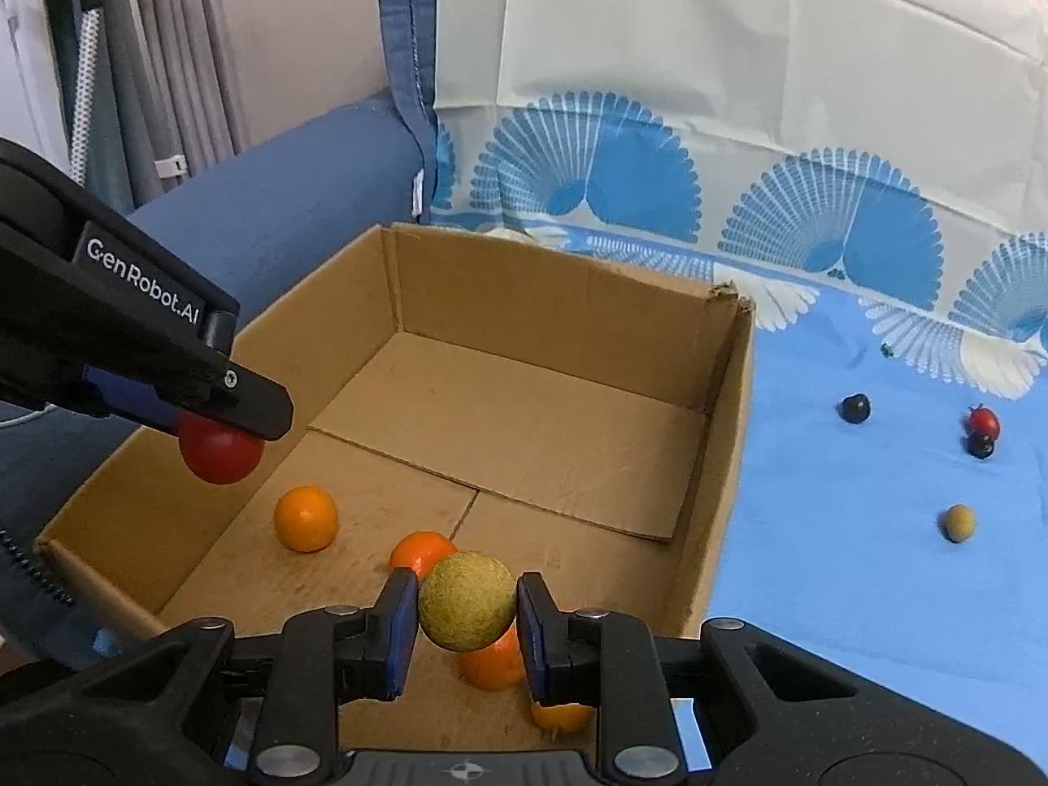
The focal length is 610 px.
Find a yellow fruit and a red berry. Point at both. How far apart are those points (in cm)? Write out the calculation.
Yellow fruit: at (467, 594), depth ≈ 12.8 cm
Red berry: at (983, 418), depth ≈ 40.4 cm
Difference in the image plane ≈ 46.7 cm
Depth difference = 40.4 − 12.8 = 27.6 cm
Distance = √(difference in the image plane² + depth difference²) = √(46.7² + 27.6²) = 54.2 cm
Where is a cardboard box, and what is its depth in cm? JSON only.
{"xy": [540, 407], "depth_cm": 44.3}
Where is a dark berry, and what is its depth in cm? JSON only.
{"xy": [856, 407], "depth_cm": 44.0}
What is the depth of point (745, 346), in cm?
33.0
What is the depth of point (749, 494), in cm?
41.0
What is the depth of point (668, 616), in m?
0.281
